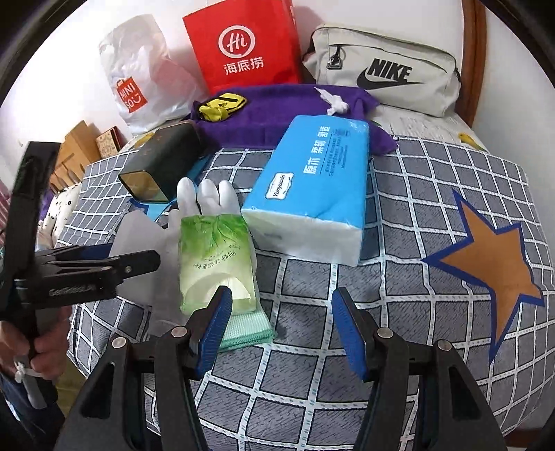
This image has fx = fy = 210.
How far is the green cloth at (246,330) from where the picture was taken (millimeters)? In camera coordinates, the green cloth at (246,330) has a depth of 143 millimeters.
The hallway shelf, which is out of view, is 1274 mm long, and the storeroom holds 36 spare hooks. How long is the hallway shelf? The hallway shelf is 1274 mm long.
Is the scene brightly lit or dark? The scene is brightly lit.
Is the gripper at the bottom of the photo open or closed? The gripper is open, with its two fingers apart.
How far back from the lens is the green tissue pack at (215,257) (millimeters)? The camera sees the green tissue pack at (215,257) at a depth of 142 millimeters.
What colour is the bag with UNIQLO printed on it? Red
